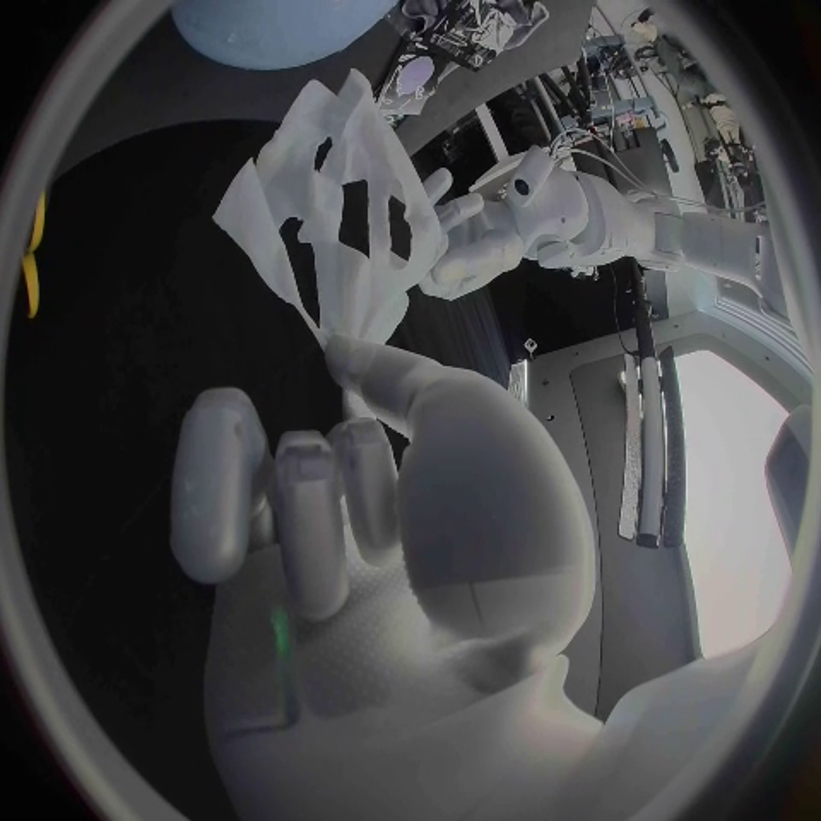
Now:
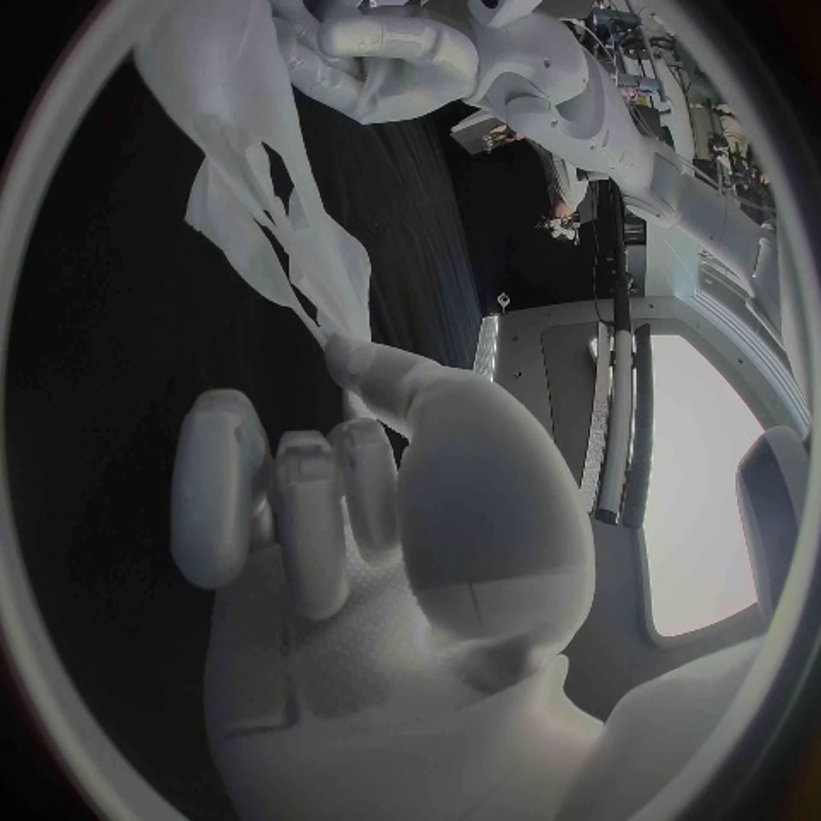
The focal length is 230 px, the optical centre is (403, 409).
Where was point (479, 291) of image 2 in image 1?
[506, 340]
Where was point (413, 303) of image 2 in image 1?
[445, 358]
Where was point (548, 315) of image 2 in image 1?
[575, 354]
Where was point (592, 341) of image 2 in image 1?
[621, 373]
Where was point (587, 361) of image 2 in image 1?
[618, 394]
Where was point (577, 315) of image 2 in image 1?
[603, 350]
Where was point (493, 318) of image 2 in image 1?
[522, 364]
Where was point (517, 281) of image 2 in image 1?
[543, 327]
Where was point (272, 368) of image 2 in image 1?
[320, 421]
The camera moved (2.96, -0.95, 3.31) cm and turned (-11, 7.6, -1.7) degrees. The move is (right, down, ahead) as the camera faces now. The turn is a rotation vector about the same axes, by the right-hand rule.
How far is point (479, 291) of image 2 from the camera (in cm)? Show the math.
Same point in image 1: (506, 340)
Lens distortion: too large to triangulate
Depth by eye ≈ 276.9 cm
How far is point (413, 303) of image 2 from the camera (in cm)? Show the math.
Same point in image 1: (445, 358)
Lens distortion: too large to triangulate
Depth by eye ≈ 116.0 cm
